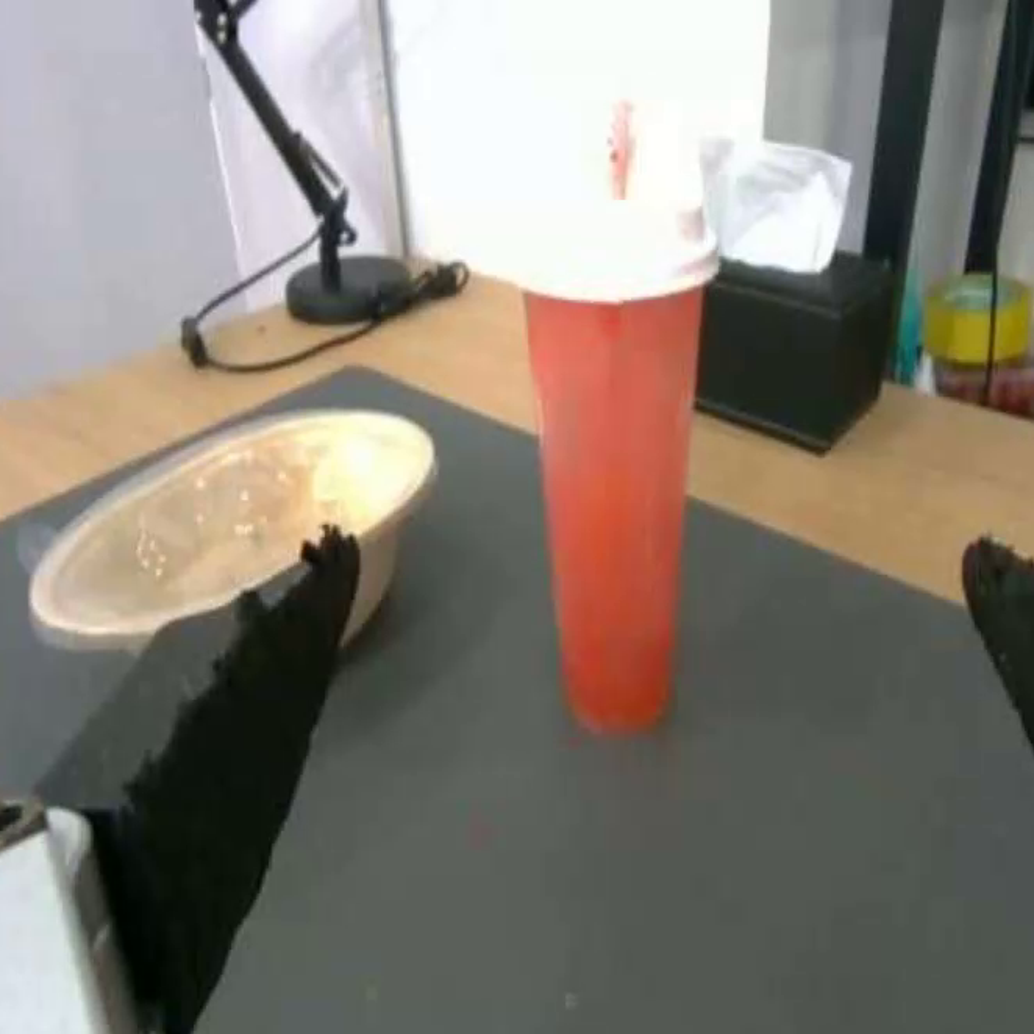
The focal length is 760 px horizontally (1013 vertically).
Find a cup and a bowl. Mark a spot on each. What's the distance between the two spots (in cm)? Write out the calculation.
Cup: pixel (617, 470), depth: about 32.2 cm
Bowl: pixel (233, 508), depth: about 45.1 cm
Offset across the image: about 22.7 cm
Depth offset = 45.1 - 32.2 = 12.9 cm
Distance = sqrt(offset across the image^2 + depth offset^2) = sqrt(22.7^2 + 12.9^2) = 26.1 cm
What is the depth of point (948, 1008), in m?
0.282
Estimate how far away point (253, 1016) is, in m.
0.285
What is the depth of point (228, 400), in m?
0.686
